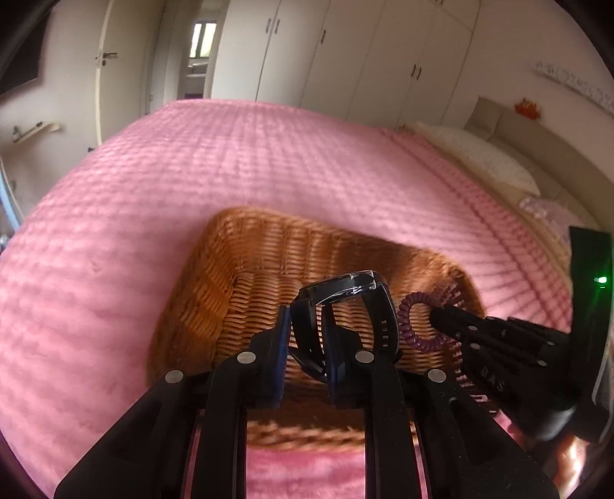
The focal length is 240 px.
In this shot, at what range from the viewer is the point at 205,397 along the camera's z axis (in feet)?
0.21

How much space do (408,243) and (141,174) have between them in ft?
1.56

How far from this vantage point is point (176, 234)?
25.0cm

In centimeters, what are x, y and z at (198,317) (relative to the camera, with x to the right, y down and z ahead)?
(-7.8, 4.5, 15.2)

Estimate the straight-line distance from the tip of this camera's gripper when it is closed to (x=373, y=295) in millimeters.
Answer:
41

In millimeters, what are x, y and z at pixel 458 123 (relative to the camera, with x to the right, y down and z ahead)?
(1400, -1203, 1599)

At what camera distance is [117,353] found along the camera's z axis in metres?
0.14

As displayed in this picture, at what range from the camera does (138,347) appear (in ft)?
0.49

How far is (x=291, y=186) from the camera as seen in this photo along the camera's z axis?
395 mm

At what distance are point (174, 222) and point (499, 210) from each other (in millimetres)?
955

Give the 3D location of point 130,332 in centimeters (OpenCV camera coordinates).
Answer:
(-15.4, 6.8, 15.6)

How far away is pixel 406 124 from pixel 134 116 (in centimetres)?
260.4

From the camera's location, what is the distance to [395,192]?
1.674 ft

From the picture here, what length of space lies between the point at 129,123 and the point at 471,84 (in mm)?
3327

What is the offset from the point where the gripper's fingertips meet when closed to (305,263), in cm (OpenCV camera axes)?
(-0.1, -2.5, 11.0)

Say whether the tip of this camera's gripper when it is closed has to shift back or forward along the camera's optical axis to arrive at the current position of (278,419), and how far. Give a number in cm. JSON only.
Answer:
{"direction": "back", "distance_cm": 2.6}

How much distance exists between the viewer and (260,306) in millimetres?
208

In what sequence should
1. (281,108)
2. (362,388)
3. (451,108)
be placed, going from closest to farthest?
(362,388)
(281,108)
(451,108)

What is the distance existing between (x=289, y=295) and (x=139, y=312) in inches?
5.78

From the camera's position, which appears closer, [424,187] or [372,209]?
[372,209]

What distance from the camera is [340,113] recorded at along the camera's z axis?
1.70 m

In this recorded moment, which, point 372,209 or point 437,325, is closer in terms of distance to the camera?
point 437,325

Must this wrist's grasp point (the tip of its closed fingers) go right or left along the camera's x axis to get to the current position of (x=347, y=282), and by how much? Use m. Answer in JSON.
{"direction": "right", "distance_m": 0.022}

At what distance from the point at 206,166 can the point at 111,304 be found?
0.984 ft

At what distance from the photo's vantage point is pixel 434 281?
0.26 metres

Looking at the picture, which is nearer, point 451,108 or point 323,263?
point 323,263

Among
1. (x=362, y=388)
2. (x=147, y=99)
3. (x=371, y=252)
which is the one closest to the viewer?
(x=362, y=388)
